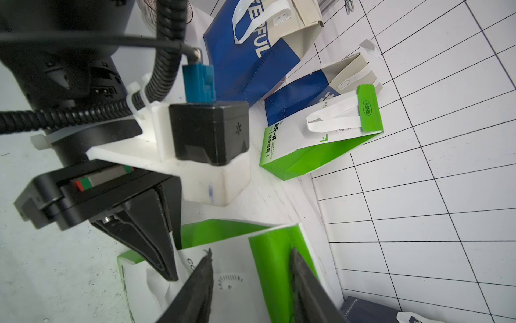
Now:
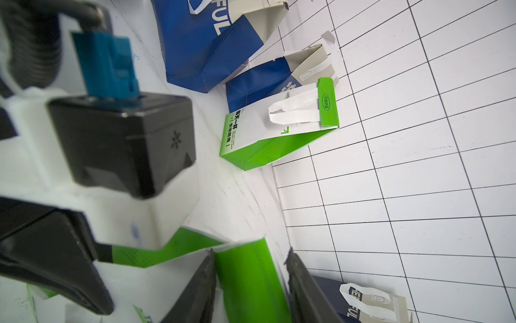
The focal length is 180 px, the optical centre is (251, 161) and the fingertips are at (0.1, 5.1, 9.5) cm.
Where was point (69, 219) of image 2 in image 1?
[158, 195]
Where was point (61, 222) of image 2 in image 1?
[154, 196]
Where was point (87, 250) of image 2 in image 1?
[166, 222]
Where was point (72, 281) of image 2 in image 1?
[157, 244]
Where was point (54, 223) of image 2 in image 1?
[151, 196]
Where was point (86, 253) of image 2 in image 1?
[166, 224]
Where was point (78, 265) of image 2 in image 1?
[161, 231]
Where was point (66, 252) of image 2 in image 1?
[156, 219]
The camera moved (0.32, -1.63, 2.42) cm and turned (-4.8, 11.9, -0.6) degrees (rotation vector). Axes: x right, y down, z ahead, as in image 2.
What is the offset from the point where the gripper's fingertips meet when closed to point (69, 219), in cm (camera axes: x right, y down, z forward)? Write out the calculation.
In image 1: (158, 195)
Lens distortion: small
Corrected for the turn = (158, 195) rotated by (4.8, -11.9, 0.6) degrees = (105, 182)
Parallax in y = 182 - 219 = -37 px
Pixels from centre = 182 - 161 = 21 px
Depth = (focal length * move down - pixels from centre * move ahead) / parallax = (180 * (-1.63) - 21 * 2.42) / (-37) = (-293.4 - 50.82) / (-37) = -344.22 / (-37) = 9.3 cm
Right of the camera: about -9.4 cm
Down from the camera: about 2.8 cm
From the fingertips = (right, down, depth) - fingertips = (-9.4, 2.8, 9.3) - (0.1, 5.1, 9.5) = (-9.5, -2.3, -0.2) cm
Would closing now pinch that exact spot? no
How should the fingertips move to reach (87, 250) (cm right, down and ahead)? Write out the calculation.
In image 1: (166, 222)
Lens distortion: small
Corrected for the turn = (166, 222) rotated by (4.8, -11.9, 0.6) degrees = (117, 211)
Parallax in y = 211 - 250 = -39 px
Pixels from centre = 211 - 161 = 50 px
Depth = (focal length * move down - pixels from centre * move ahead) / parallax = (180 * (-1.63) - 50 * 2.42) / (-39) = (-293.4 - 121) / (-39) = -414.4 / (-39) = 10.6 cm
Right of the camera: about -9.6 cm
Down from the camera: about 4.9 cm
From the fingertips = (right, down, depth) - fingertips = (-9.6, 4.9, 10.6) - (0.1, 5.1, 9.5) = (-9.7, -0.2, 1.1) cm
Would closing now pinch that exact spot? no
